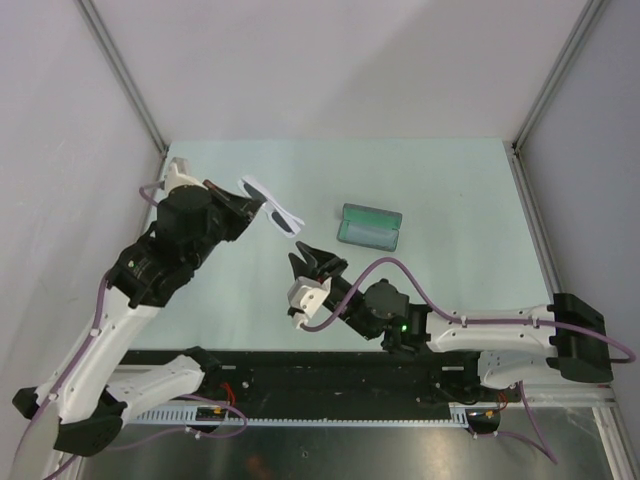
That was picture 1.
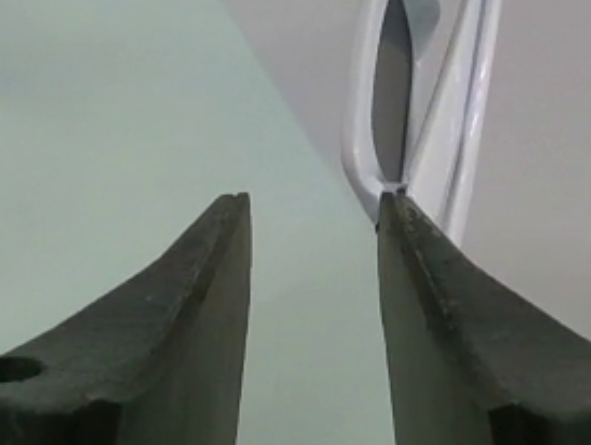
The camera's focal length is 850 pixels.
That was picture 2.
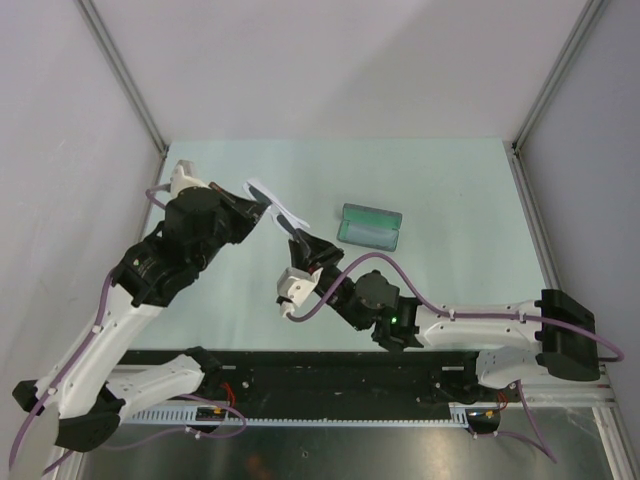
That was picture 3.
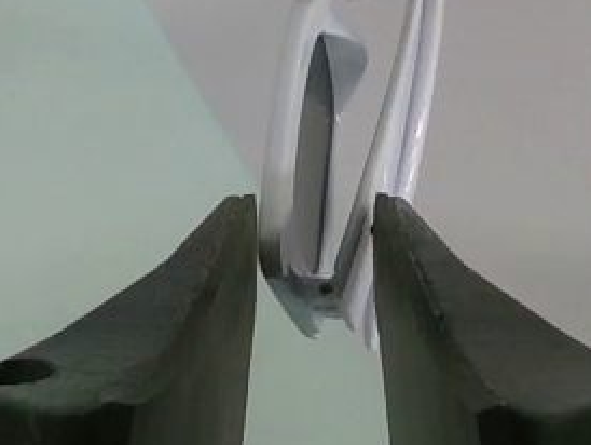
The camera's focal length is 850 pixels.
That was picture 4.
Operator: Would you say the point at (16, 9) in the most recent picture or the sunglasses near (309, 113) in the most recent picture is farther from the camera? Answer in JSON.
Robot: {"answer": "point at (16, 9) in the most recent picture"}
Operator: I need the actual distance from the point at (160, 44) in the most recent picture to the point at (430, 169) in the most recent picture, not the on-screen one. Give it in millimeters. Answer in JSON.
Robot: {"answer_mm": 287}
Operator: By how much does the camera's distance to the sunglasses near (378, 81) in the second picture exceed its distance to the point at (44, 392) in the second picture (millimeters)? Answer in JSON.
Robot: {"answer_mm": 108}
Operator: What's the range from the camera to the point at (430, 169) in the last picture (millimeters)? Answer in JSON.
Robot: {"answer_mm": 741}
